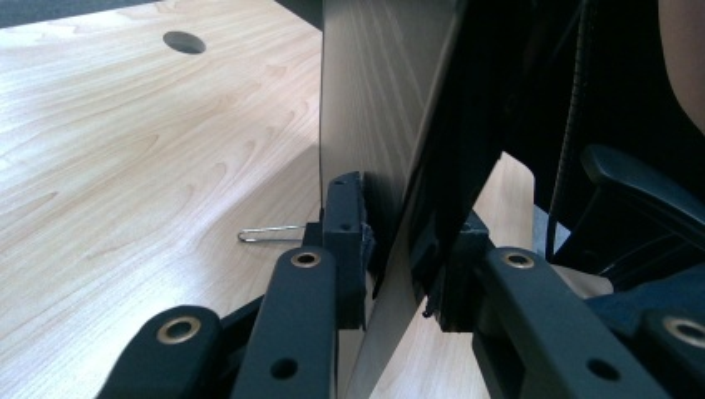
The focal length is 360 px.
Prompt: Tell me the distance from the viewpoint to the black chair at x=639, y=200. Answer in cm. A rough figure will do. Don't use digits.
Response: forty-five centimetres

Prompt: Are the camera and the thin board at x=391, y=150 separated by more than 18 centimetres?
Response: no

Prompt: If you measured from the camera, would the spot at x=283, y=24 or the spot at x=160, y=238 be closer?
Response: the spot at x=160, y=238

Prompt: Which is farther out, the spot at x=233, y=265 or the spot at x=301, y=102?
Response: the spot at x=301, y=102

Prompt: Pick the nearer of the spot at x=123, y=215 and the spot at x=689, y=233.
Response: the spot at x=123, y=215

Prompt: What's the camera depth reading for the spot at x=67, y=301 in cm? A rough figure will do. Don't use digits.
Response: twenty-two centimetres

